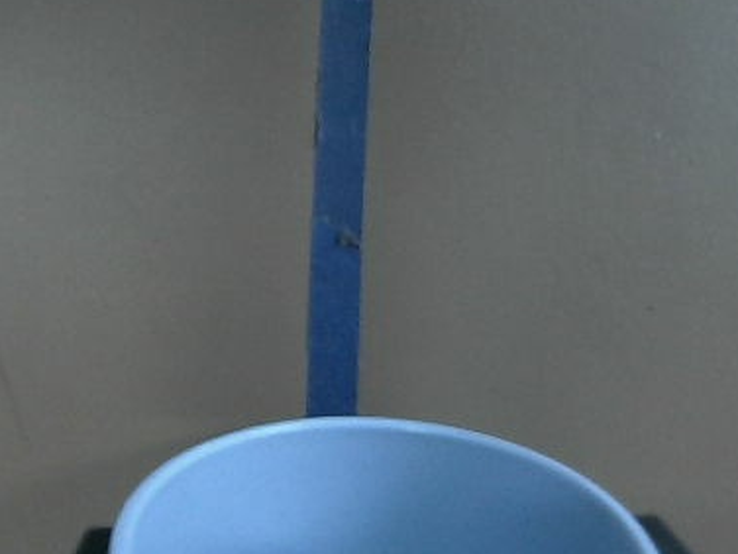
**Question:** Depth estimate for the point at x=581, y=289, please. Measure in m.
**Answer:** 0.188 m, roughly.

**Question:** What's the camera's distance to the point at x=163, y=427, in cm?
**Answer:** 17.4 cm.

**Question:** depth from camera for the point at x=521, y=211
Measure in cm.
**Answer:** Estimated at 18.5 cm.

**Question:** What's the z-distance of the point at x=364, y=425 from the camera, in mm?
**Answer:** It's 164 mm away.

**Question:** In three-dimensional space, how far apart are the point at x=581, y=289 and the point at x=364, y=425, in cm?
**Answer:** I get 5.5 cm.

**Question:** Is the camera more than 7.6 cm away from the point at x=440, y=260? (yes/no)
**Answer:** yes

